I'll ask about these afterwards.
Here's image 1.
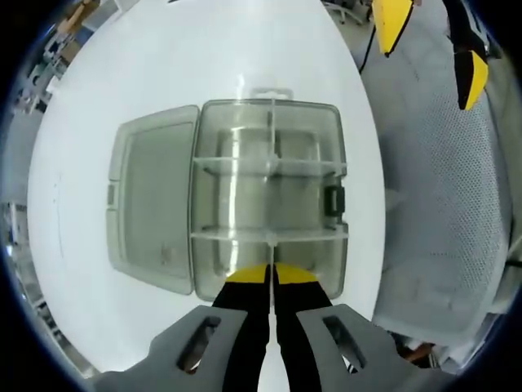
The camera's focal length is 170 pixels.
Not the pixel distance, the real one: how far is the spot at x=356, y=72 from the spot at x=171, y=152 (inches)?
I'd say 10.7 inches.
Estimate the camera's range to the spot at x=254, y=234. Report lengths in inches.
The spot at x=254, y=234 sits about 6.3 inches away.
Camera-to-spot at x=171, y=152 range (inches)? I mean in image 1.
Looks like 5.8 inches.
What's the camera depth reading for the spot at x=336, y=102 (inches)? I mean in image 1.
About 7.2 inches.
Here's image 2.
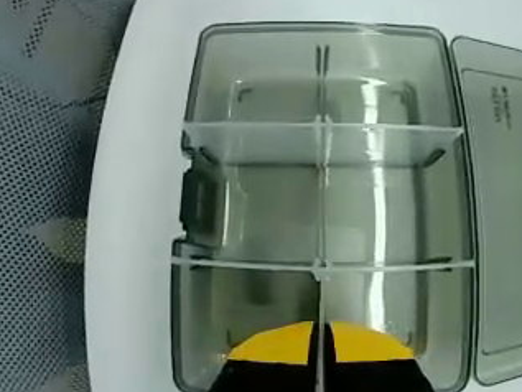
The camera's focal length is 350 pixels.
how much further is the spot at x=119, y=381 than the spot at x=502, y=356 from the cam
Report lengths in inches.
Estimated 2.3 inches.
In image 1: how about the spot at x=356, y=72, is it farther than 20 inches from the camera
No.
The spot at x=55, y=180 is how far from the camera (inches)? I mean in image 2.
That's 8.1 inches.
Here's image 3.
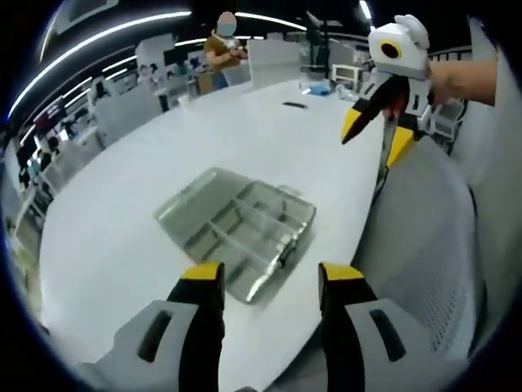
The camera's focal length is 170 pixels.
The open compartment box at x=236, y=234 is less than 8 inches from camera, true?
No.
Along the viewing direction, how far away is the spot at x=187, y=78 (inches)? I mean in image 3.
The spot at x=187, y=78 sits about 89.9 inches away.
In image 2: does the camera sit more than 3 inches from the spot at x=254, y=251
Yes.
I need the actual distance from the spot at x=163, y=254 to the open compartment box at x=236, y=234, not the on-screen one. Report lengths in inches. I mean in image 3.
Estimated: 5.4 inches.
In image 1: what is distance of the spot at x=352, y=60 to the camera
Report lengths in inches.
About 7.8 inches from the camera.
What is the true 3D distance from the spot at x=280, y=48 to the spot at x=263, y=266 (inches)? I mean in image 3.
Best guess: 58.2 inches.
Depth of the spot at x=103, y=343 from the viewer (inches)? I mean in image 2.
Somewhere near 6.9 inches.
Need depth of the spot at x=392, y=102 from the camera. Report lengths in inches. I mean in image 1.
Maybe 6.7 inches.
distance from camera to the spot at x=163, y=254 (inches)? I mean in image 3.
The depth is 9.5 inches.
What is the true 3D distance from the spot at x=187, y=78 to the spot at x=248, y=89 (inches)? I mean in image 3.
Estimated: 83.2 inches.
